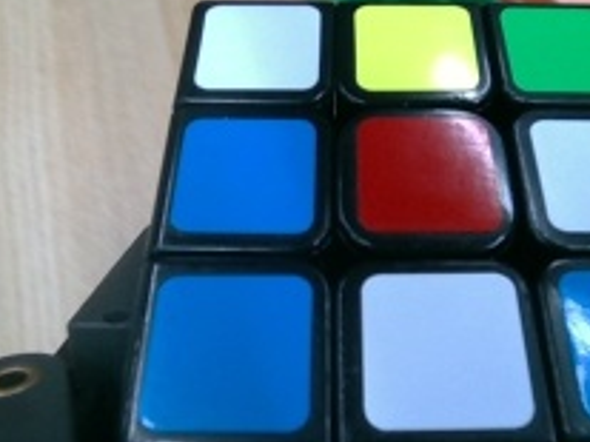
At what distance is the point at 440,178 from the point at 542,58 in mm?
23

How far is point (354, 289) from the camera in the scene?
0.209 feet

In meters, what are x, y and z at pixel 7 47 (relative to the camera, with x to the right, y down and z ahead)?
(-0.071, -0.043, 0.157)

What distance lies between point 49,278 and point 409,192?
0.08m

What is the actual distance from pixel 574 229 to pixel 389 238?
0.02 meters

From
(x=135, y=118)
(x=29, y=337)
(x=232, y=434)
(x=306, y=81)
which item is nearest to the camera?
(x=232, y=434)

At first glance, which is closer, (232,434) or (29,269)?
(232,434)

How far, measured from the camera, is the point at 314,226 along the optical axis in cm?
6.7

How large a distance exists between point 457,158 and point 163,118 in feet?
0.29

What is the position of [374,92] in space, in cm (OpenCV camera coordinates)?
(1.0, -1.6, 7.6)

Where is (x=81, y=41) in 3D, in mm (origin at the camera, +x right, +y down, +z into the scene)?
(-53, -45, 157)

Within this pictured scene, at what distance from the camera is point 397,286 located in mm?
63

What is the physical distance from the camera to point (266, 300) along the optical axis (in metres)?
0.06

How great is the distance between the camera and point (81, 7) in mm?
164

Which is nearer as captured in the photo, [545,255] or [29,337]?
[545,255]

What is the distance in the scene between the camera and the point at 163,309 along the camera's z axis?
0.207ft

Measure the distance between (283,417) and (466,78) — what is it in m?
0.05

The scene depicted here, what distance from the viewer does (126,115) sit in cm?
14.4

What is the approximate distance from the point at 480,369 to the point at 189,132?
42mm

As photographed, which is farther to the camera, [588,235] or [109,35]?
[109,35]

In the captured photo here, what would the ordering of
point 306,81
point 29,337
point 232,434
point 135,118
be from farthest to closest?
1. point 135,118
2. point 29,337
3. point 306,81
4. point 232,434

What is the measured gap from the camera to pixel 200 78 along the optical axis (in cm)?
7.8

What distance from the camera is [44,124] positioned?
0.14 meters
